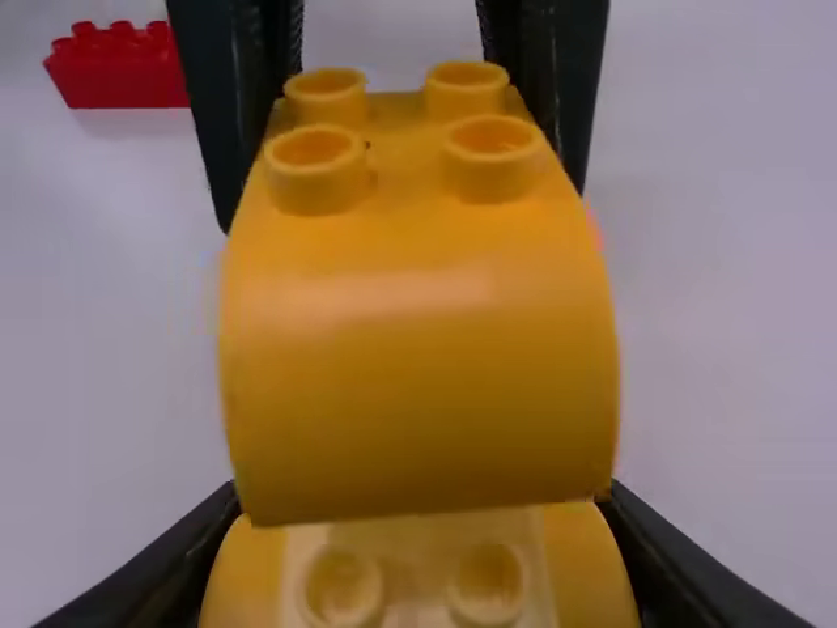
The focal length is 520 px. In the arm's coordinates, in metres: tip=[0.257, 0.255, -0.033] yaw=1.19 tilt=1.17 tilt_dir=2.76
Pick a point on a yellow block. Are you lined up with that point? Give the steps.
Yellow block: pixel (420, 340)
Where the gripper would land if lowered vertically: (423, 508)
Error right in the image ~ 0.001 m
Error up in the image ~ -0.009 m (measured parallel to the ground, though from here the point appears above the landing spot)
Image right, in the arm's axes = (cos(yaw), sin(yaw)) = (cos(1.19), sin(1.19)) = (0.372, 0.928)
Image up, in the arm's axes = (-sin(yaw), cos(yaw)) = (-0.928, 0.372)
Move = error right * image right + error up * image up = 0.001 * (0.372, 0.928) + (-0.009) * (-0.928, 0.372) = (0.009, -0.002) m
Goal = tip + move = (0.257, 0.255) + (0.009, -0.002) = (0.266, 0.253) m
Distance to move = sqrt(0.009**2 + (-0.002)**2) = 0.009 m
Lined up (within 0.02 m)? 0.009 < 0.02, so yes
